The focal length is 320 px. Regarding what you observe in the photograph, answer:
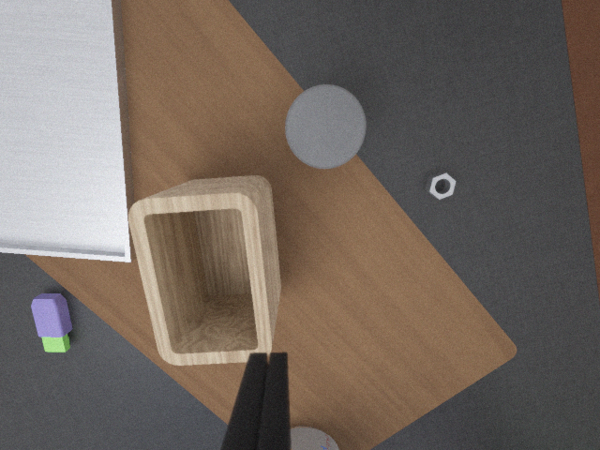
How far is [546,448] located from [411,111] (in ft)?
1.075

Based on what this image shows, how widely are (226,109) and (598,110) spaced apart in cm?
141.3

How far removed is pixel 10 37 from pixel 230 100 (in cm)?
14.1

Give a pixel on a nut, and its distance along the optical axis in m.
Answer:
(445, 190), 0.221 m

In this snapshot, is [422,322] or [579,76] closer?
[422,322]

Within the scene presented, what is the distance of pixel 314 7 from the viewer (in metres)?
0.196

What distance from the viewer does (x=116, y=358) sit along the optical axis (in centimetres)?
26.9

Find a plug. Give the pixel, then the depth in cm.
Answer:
[52,321], 24.6 cm

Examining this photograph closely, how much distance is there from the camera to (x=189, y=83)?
209 mm

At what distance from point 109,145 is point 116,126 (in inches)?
0.74

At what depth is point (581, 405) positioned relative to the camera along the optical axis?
275mm

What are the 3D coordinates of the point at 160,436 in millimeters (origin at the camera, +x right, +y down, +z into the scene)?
(-128, 195, 291)

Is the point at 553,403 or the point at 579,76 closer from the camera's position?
the point at 553,403

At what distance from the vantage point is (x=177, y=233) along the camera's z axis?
0.199 meters

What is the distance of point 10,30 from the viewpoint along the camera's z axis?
0.652ft

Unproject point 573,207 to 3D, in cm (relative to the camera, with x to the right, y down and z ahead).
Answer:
(19.7, -1.3, 22.8)

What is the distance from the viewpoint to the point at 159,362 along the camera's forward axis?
268mm

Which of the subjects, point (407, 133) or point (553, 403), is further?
point (553, 403)

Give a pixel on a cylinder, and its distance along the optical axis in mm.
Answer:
(325, 127), 181 mm

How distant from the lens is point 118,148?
0.690 ft

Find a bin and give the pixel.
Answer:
(209, 268)
